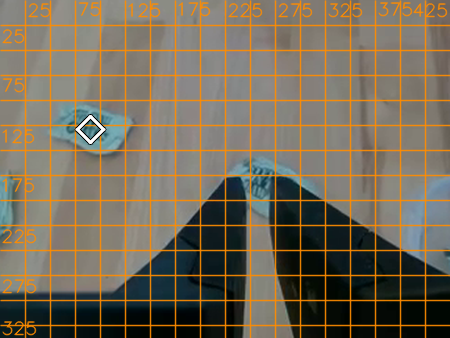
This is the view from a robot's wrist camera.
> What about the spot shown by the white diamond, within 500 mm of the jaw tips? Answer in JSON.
{"estimate": true}
